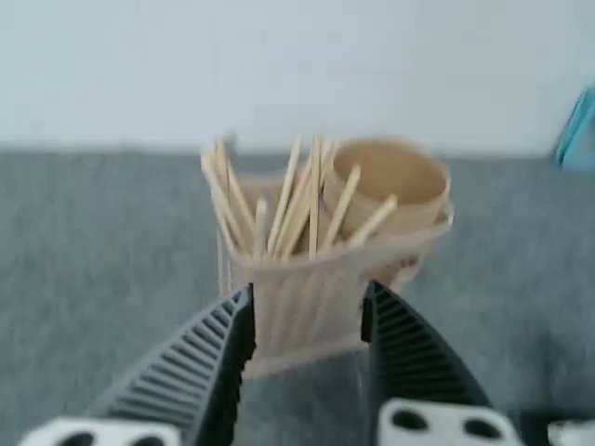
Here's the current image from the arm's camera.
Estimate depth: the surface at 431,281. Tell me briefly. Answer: Roughly 0.401 m.
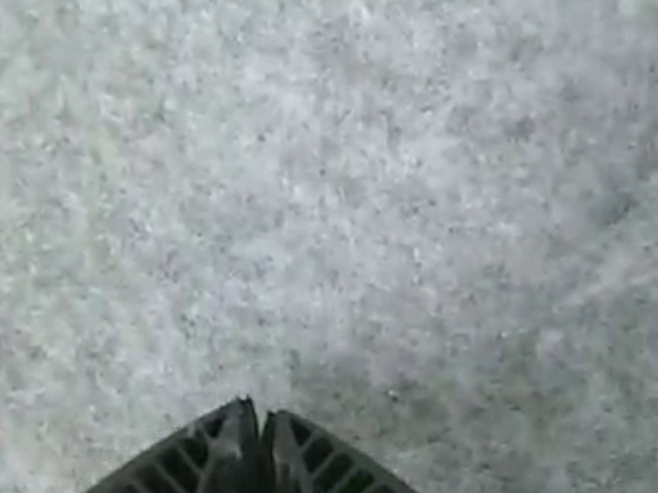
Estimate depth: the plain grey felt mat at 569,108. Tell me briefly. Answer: Roughly 0.168 m.
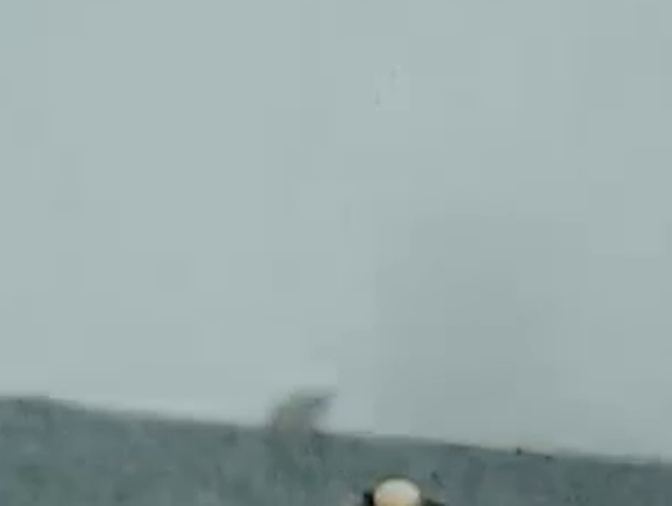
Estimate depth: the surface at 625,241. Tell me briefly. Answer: Roughly 0.425 m.
